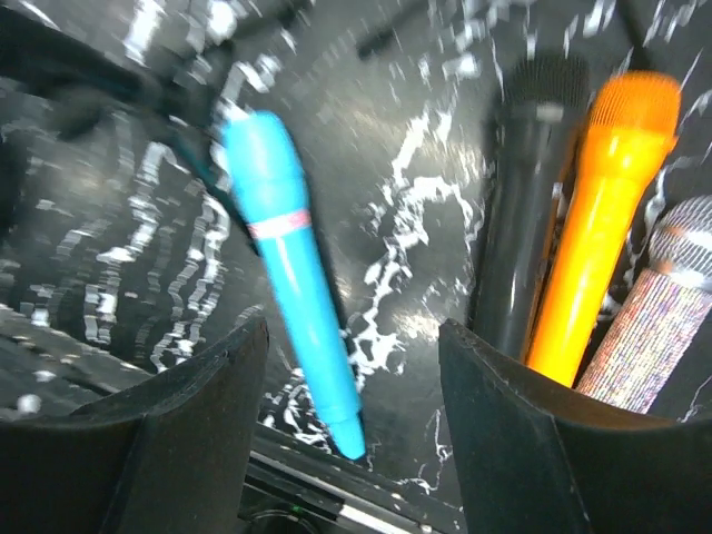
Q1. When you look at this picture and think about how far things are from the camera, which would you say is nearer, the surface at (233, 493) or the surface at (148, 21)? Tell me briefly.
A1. That would be the surface at (233, 493).

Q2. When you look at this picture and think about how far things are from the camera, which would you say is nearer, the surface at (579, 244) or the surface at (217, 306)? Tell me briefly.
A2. That would be the surface at (579, 244).

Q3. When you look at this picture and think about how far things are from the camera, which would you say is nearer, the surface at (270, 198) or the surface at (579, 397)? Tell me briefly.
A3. That would be the surface at (579, 397).

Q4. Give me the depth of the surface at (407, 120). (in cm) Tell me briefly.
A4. Estimated at 28.0 cm.

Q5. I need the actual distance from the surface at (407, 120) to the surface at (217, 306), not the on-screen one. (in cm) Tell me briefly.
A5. ~18.4 cm

